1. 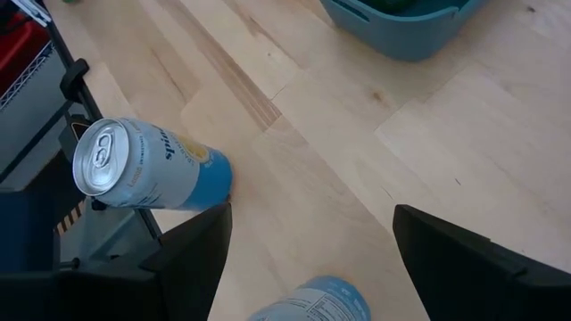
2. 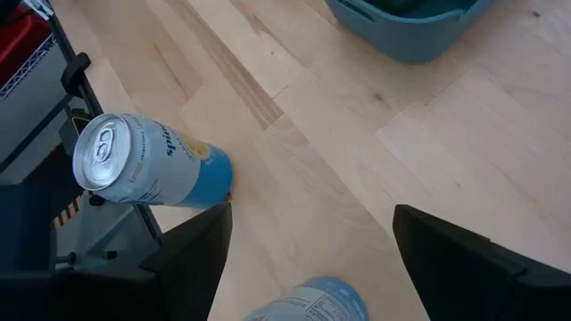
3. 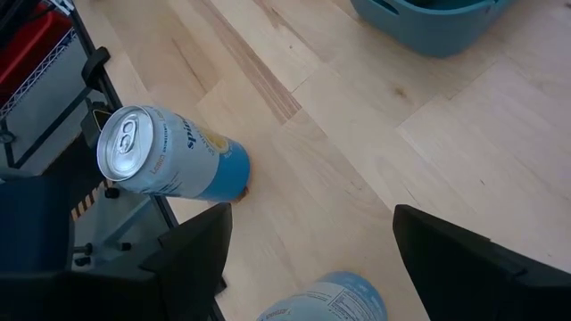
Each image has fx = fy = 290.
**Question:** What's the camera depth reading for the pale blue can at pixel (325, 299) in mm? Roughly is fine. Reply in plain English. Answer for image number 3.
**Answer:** Depth: 151 mm.

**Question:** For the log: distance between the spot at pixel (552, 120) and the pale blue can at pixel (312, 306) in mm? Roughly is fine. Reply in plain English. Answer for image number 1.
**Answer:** Approximately 214 mm.

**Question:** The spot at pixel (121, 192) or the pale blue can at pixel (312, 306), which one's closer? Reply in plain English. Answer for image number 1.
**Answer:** Going with the pale blue can at pixel (312, 306).

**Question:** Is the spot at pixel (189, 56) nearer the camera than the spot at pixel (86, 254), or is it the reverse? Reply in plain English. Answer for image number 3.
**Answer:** The spot at pixel (189, 56) is nearer the lens.

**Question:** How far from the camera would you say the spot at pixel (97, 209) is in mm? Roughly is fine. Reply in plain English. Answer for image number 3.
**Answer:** It's roughly 1580 mm from the lens.

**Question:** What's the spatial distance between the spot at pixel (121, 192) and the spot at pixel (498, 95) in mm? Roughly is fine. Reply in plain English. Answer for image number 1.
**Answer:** ~285 mm

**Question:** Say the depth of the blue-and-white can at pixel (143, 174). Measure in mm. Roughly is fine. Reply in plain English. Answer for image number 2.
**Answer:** 193 mm.

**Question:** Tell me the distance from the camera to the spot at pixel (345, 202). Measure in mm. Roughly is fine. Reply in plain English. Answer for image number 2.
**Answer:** Maybe 250 mm.

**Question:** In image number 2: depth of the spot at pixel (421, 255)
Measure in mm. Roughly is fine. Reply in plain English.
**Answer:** Maybe 88 mm.

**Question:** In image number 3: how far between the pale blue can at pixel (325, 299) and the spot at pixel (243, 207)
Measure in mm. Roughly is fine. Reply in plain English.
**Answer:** Just about 157 mm.

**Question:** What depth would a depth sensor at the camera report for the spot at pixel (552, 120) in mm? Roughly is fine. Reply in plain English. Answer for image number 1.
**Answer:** Around 207 mm.

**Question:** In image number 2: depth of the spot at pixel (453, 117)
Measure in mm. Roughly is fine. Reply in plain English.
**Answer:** The camera is 232 mm from the spot at pixel (453, 117).

